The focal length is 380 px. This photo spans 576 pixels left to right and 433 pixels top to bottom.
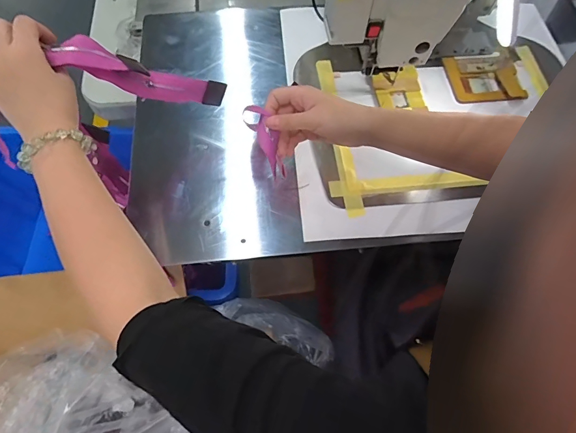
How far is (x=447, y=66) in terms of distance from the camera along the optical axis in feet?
2.03

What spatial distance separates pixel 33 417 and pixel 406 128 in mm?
618

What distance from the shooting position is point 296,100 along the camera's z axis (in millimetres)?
429

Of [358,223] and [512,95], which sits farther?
[512,95]

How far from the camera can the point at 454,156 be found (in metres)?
0.43

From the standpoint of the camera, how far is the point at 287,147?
1.497ft

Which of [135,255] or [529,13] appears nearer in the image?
[135,255]

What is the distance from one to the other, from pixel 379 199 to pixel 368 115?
0.14m

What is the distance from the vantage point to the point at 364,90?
1.917 ft

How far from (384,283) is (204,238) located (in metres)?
0.30

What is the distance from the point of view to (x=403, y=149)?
1.442 ft

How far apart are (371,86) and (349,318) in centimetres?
37.1

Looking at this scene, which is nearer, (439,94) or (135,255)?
(135,255)

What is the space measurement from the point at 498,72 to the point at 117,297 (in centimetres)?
65.4

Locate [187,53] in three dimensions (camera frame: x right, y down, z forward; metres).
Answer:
(-0.162, -0.263, 0.608)

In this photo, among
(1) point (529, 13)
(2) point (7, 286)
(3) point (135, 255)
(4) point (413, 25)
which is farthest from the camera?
(1) point (529, 13)

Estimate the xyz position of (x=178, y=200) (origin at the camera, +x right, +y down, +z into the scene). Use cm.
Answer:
(-14.6, -2.1, 50.4)

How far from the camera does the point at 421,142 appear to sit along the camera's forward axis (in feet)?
1.41

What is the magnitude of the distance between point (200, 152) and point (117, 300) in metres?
0.29

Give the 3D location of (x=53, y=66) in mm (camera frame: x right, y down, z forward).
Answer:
(-229, -147, 369)

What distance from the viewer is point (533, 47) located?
658 mm

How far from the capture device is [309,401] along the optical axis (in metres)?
0.23

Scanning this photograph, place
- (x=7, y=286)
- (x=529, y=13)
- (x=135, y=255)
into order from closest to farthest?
(x=135, y=255)
(x=7, y=286)
(x=529, y=13)
